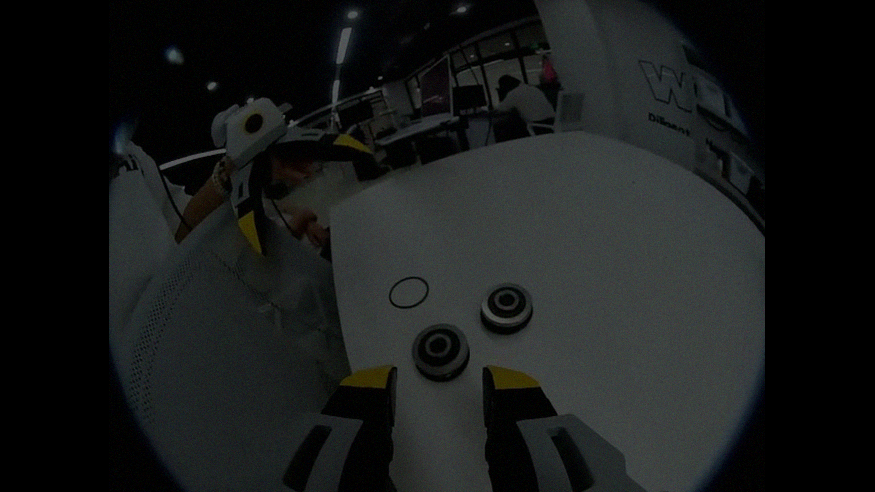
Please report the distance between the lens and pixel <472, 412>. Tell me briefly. From the lens, pixel <472, 412> is about 12.2 centimeters away.
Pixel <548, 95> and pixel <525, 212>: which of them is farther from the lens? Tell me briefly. Comparing pixel <525, 212> and pixel <548, 95>, the more distant object is pixel <548, 95>.
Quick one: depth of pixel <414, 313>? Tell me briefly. From where the picture was taken, pixel <414, 313> is about 20.3 centimeters away.
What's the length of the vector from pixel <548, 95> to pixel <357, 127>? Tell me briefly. Going straight from pixel <548, 95> to pixel <357, 127> covers 276.3 centimeters.
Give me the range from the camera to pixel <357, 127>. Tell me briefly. The depth of pixel <357, 127> is 280.3 centimeters.
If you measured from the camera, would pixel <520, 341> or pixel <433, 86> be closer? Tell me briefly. Measured from the camera, the closer of pixel <520, 341> and pixel <433, 86> is pixel <520, 341>.
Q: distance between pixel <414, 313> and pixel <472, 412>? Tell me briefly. As the crow flies, pixel <414, 313> to pixel <472, 412> is 10.8 centimeters.
